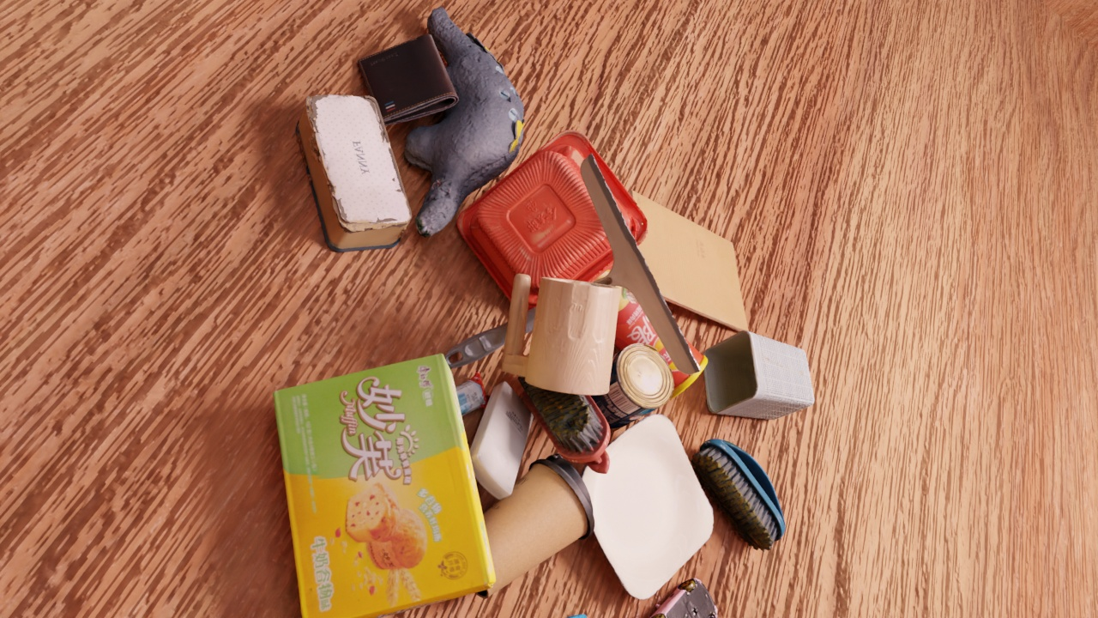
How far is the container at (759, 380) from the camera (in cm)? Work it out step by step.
Opposite edges: (703, 375), (811, 375)
Actual size across the line of sight ≈ 13.8 cm
Apparent size = 811 − 703 = 108 px
Focal length ≈ 790 px
Depth = focal length × actual size / apparent size = 790 × 13.8 / 108 = 100.9 cm
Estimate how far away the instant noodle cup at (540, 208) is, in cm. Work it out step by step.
Opposite edges: (489, 275), (616, 177)
Actual size across the line of sight ≈ 18.0 cm
Apparent size = √((616 − 489)² + (275 − 177)²) = 160 px
Depth = focal length × actual size / apparent size = 790 × 18.0 / 160 = 88.9 cm
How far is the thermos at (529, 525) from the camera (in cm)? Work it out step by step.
Opposite edges: (480, 593), (592, 523)
Actual size across the line of sight ≈ 13.0 cm
Apparent size = √((592 − 480)² + (593 − 523)²) = 132 px
Depth = focal length × actual size / apparent size = 790 × 13.0 / 132 = 77.8 cm
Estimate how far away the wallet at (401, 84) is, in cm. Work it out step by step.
Opposite edges: (369, 94), (444, 65)
Actual size across the line of sight ≈ 9.6 cm
Apparent size = √((444 − 369)² + (94 − 65)²) = 80 px
Depth = focal length × actual size / apparent size = 790 × 9.6 / 80 = 94.8 cm
